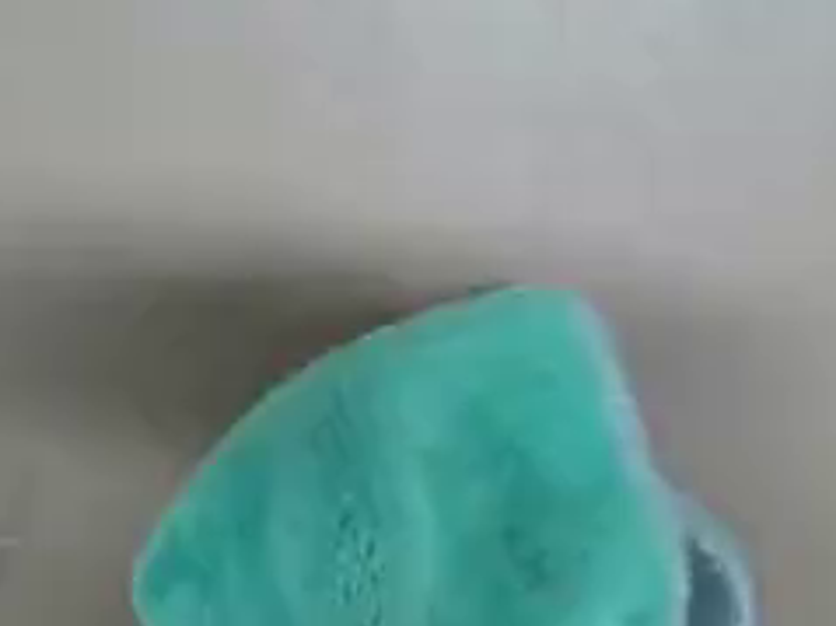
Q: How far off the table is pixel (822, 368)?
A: approx. 0.0 centimeters
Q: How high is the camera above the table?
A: approx. 23.1 centimeters
